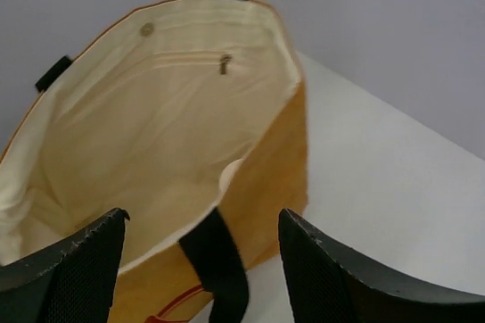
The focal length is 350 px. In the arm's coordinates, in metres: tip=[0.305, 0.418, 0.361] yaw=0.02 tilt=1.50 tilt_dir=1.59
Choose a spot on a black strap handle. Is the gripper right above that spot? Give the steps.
Black strap handle: pixel (212, 257)
Going straight down, the gripper lands at: (205, 290)
Error right in the picture ≈ 0.004 m
Error up in the picture ≈ 0.014 m
Picture right, in the arm's axes = (cos(yaw), sin(yaw)) = (cos(0.02), sin(0.02)) = (1.000, 0.020)
Picture up, in the arm's axes = (-sin(yaw), cos(yaw)) = (-0.020, 1.000)
Move = error right × picture right + error up × picture up = 0.004 × (1.000, 0.020) + 0.014 × (-0.020, 1.000) = (0.004, 0.014) m
Goal = tip + move = (0.305, 0.418) + (0.004, 0.014) = (0.309, 0.432) m
Distance to move = √(0.004² + 0.014²) = 0.015 m
Lined up (within 0.02 m)? 0.015 < 0.02, so yes
